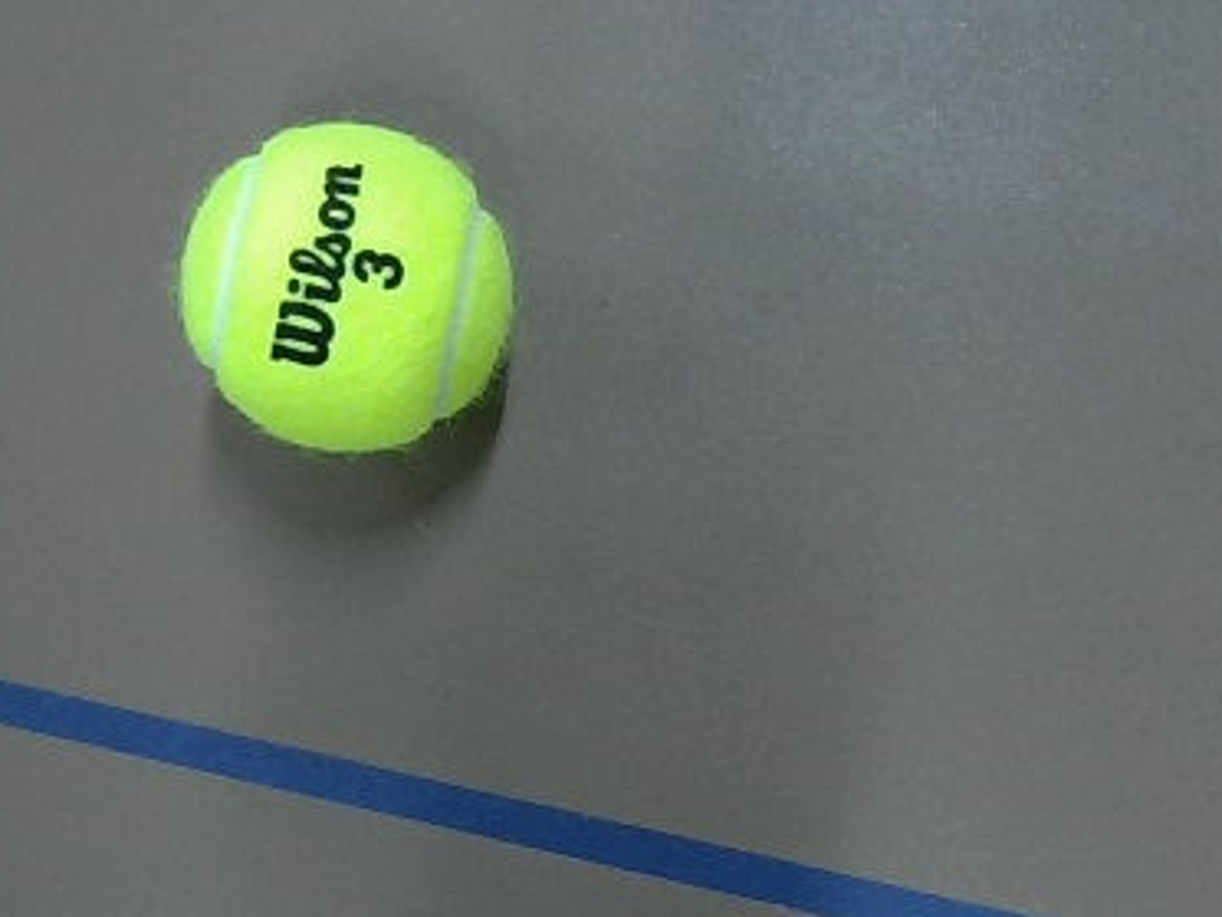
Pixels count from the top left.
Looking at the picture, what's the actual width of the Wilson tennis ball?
roughly 6.5 cm

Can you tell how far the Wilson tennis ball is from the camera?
The depth is 29.4 cm.

